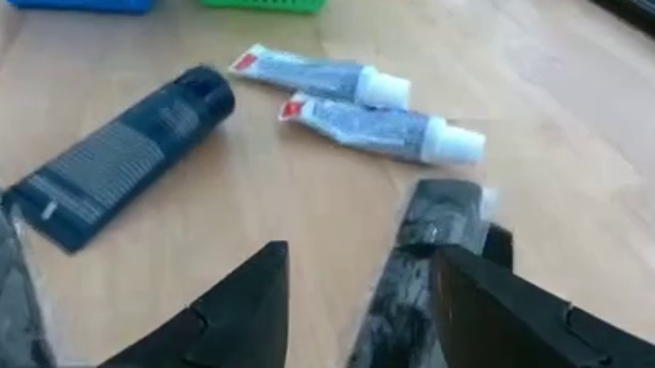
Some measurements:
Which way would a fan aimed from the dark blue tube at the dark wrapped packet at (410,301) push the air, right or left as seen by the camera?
right
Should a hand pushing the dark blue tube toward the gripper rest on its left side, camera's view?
yes
